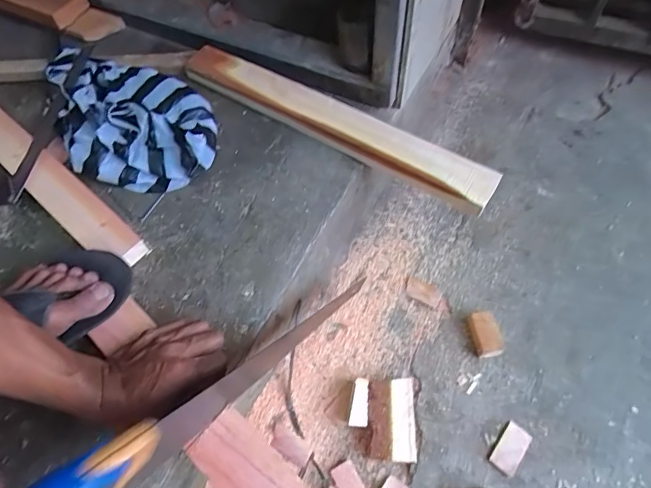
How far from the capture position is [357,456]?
1.852 feet

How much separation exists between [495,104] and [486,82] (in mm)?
69

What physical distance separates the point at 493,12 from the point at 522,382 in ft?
2.252

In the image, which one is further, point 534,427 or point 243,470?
point 534,427

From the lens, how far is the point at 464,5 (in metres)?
0.733

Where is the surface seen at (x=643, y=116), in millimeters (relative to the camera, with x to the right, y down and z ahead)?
(546, -221, 796)

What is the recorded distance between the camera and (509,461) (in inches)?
22.01

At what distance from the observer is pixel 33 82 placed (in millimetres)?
706

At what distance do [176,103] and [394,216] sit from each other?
1.228 ft

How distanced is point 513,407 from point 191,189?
51.0 cm

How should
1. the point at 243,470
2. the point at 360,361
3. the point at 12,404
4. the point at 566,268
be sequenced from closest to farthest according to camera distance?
the point at 243,470, the point at 12,404, the point at 360,361, the point at 566,268

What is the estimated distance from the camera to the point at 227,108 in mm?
675

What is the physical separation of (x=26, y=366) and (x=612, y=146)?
889mm

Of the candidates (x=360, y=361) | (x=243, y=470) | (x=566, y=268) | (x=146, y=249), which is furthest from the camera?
(x=566, y=268)

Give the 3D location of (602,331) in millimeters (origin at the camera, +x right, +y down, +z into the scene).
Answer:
(374, 118, 636)

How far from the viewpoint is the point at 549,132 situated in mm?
805

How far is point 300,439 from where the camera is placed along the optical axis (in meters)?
0.563

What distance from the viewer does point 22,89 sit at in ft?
2.327

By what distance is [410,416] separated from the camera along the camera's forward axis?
55.9 centimetres

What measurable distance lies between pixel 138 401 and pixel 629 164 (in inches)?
31.79

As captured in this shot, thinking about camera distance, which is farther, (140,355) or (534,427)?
(534,427)

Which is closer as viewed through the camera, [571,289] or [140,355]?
[140,355]

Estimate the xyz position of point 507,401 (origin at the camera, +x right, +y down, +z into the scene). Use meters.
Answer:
(0.232, 0.202, 0.597)
